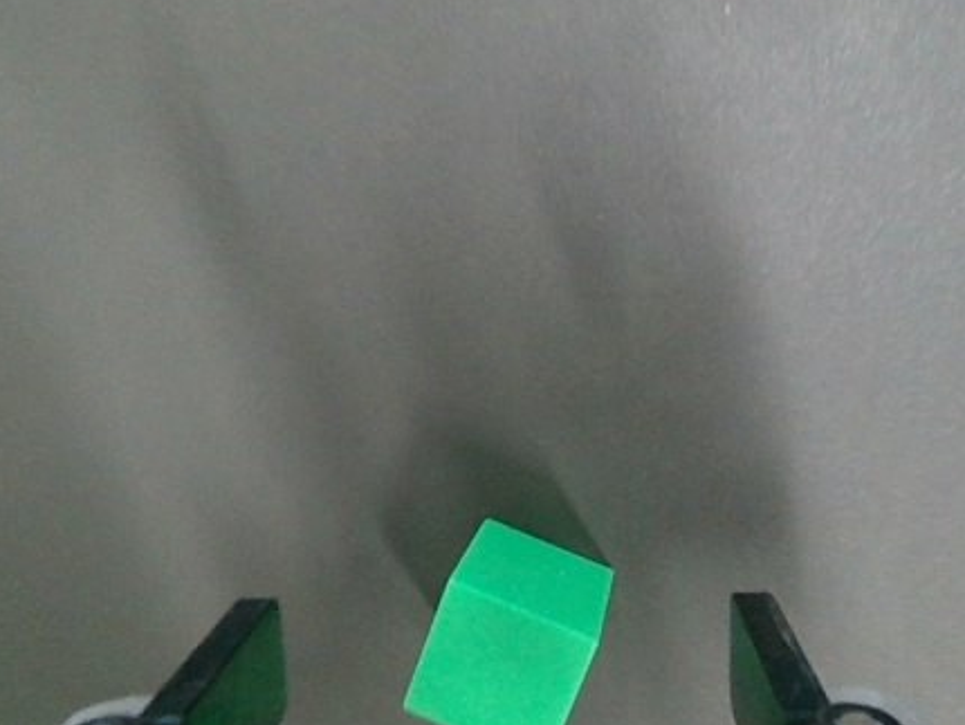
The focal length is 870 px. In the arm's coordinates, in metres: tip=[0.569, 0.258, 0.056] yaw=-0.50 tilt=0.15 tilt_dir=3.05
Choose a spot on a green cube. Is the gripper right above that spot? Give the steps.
Green cube: pixel (508, 649)
Going straight down, the gripper lands at: (536, 592)
Offset right in the picture ≈ -0.005 m
Offset up in the picture ≈ -0.011 m
Picture right, in the arm's axes = (cos(yaw), sin(yaw)) = (cos(-0.50), sin(-0.50)) = (0.878, -0.479)
Picture up, in the arm's axes = (-sin(yaw), cos(yaw)) = (0.479, 0.878)
Move = offset right * picture right + offset up * picture up = -0.005 * (0.878, -0.479) + (-0.011) * (0.479, 0.878) = (-0.010, -0.007) m
Target = tip + move = (0.569, 0.258) + (-0.010, -0.007) = (0.559, 0.251) m
Length of the move = sqrt((-0.010)^2 + (-0.007)^2) = 0.012 m
Lined up (within 0.02 m)? 0.012 < 0.02, so yes
